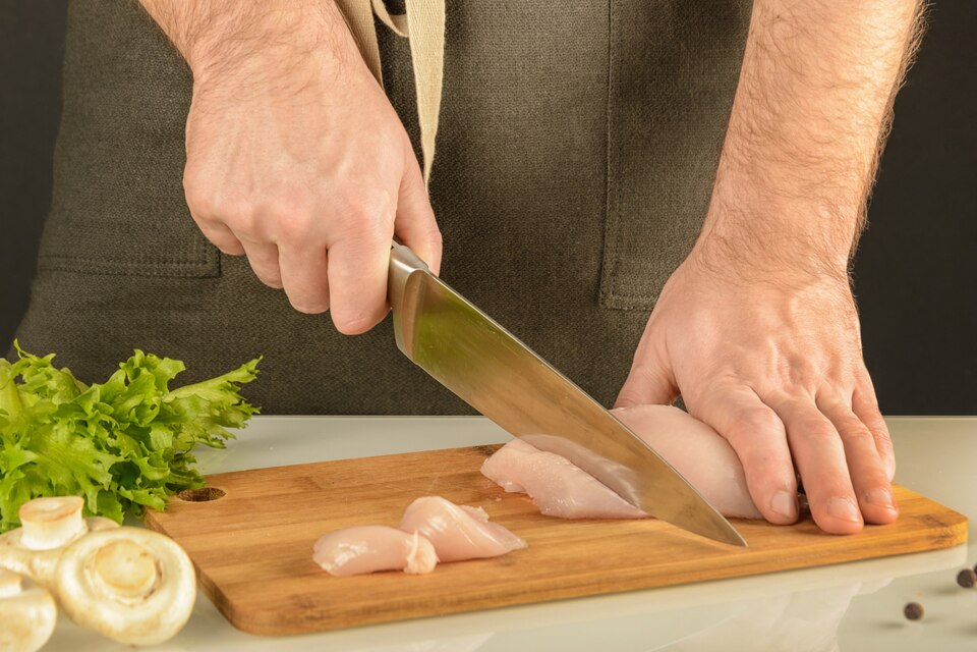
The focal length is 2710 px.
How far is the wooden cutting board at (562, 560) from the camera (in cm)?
98.7
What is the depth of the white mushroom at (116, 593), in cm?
90.6
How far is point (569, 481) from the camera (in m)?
1.014
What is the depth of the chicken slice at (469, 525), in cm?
96.9
